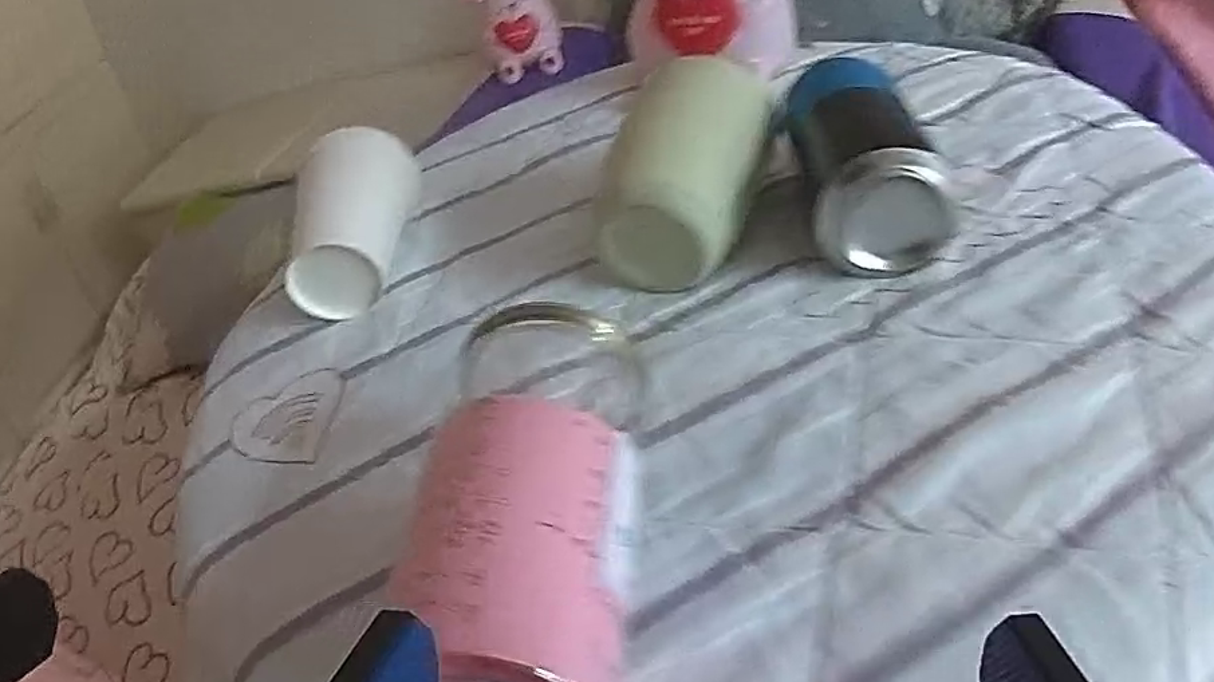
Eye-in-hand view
Input: To shift a digital zoom from framing the pale green cup near [680, 177] to framing the white paper cup near [359, 182], which horizontal direction must the view pan in the image, left or right?
A. left
B. right
Output: A
Input: Which half of the frame is the worse place to drop a tool that must not touch the white paper cup near [359, 182], left or right?
A. left
B. right
Output: A
